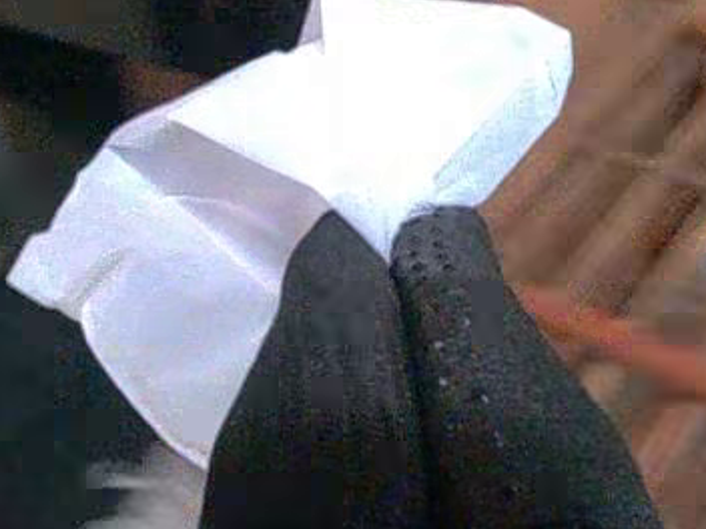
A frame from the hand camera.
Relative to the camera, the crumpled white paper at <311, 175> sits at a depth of 9.0 cm.
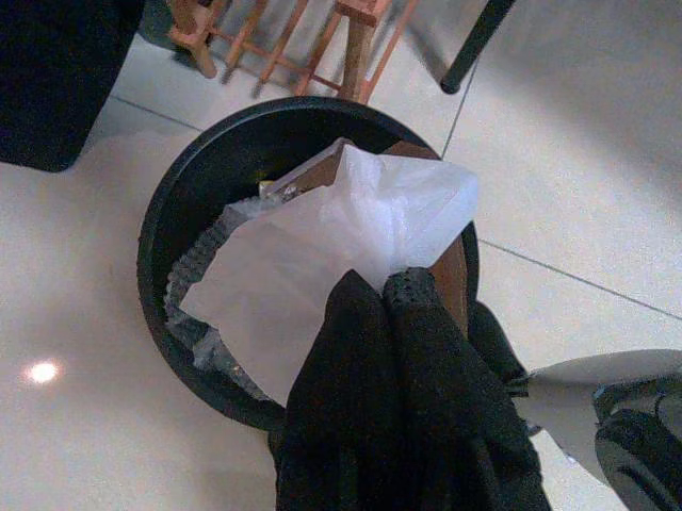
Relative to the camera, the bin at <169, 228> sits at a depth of 33.6 cm.
